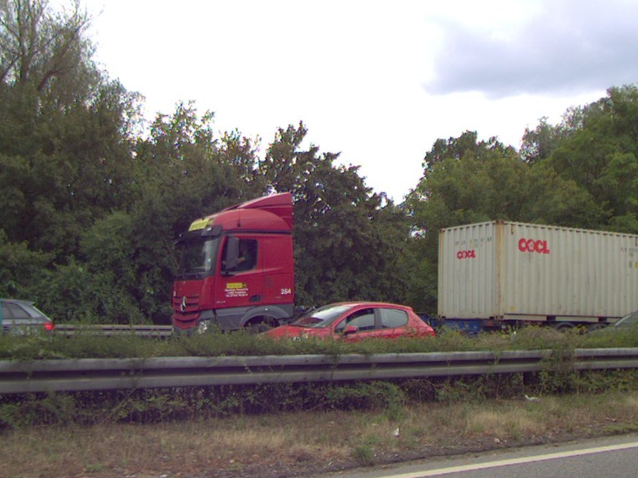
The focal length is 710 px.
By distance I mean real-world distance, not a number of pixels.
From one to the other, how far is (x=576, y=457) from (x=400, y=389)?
110 inches

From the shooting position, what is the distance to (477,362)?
9730 millimetres

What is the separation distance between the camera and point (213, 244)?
15.5m

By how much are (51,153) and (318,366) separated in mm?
20545

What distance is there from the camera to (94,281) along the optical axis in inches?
960

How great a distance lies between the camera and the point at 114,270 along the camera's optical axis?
2492 cm

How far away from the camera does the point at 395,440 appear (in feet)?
21.3

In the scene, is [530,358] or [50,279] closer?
[530,358]

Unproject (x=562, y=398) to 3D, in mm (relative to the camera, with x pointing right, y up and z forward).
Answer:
(3267, -2084, 9938)

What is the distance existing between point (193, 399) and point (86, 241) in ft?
61.6

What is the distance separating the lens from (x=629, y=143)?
142 ft

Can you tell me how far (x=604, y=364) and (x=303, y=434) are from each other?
636 centimetres

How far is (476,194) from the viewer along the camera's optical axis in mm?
36577

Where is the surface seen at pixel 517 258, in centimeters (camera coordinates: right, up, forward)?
(532, -55, 2009)

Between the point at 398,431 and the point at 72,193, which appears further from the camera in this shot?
the point at 72,193

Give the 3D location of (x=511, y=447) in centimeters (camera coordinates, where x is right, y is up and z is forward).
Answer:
(182, -192, 693)

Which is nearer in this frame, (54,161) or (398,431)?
(398,431)

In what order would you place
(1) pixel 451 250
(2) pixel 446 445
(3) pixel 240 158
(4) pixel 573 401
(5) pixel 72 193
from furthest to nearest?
(3) pixel 240 158, (5) pixel 72 193, (1) pixel 451 250, (4) pixel 573 401, (2) pixel 446 445

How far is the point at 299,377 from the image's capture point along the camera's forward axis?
26.0 feet

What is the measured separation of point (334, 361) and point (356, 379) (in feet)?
1.52

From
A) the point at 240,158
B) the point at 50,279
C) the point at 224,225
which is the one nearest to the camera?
the point at 224,225

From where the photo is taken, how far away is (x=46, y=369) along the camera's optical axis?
6.39m

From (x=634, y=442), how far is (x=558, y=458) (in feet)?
4.42
